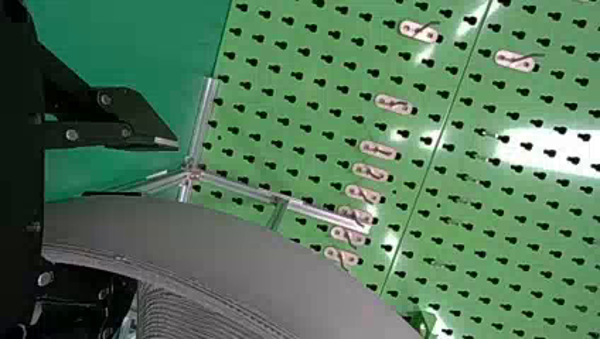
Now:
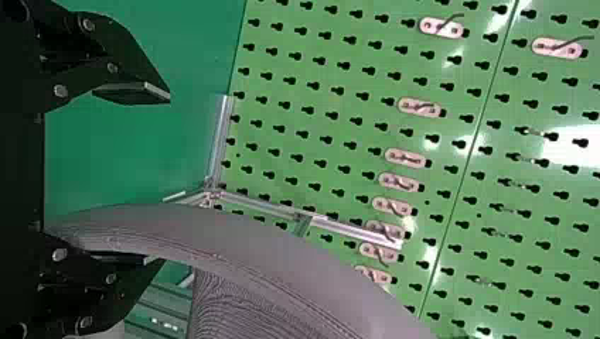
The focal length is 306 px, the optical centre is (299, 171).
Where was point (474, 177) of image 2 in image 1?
[437, 171]
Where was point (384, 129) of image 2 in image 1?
[360, 122]
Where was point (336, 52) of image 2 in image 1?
[320, 45]
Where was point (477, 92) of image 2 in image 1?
[445, 94]
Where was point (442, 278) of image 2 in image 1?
[402, 260]
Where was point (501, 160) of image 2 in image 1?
[461, 157]
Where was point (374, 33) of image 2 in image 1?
[357, 30]
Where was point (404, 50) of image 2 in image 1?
[383, 49]
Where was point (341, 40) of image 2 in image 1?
[326, 34]
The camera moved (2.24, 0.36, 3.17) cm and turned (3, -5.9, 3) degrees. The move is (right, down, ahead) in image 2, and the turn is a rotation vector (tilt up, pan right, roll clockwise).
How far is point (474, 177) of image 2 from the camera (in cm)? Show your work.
Same point in image 1: (437, 171)
Lens distortion: small
Corrected for the turn = (437, 171) rotated by (-3, 5.9, -3) degrees = (477, 179)
Shift in x = 477 - 474 = 3 px, too small to triangulate
Depth ≈ 56.6 cm
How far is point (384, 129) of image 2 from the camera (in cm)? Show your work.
Same point in image 1: (360, 122)
Lens distortion: small
Corrected for the turn = (360, 122) rotated by (-3, 5.9, -3) degrees = (391, 133)
Shift in x = 391 - 384 = 7 px, too small to triangulate
Depth ≈ 59.9 cm
